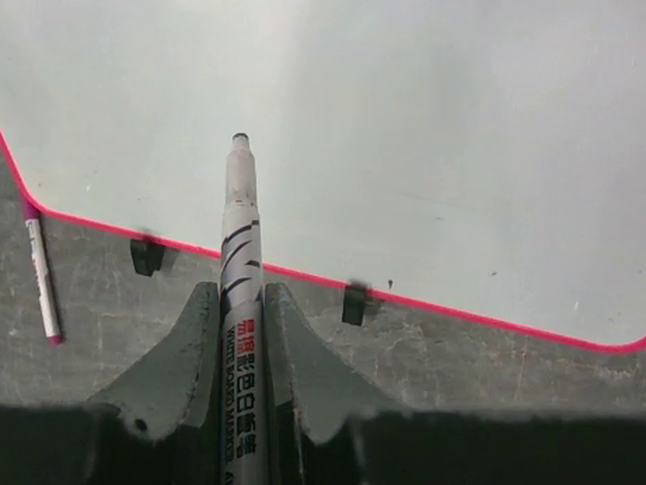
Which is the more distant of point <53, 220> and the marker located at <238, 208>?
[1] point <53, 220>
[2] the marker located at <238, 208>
1
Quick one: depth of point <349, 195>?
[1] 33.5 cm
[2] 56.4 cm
1
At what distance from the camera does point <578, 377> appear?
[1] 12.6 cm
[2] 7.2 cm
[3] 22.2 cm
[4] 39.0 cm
4
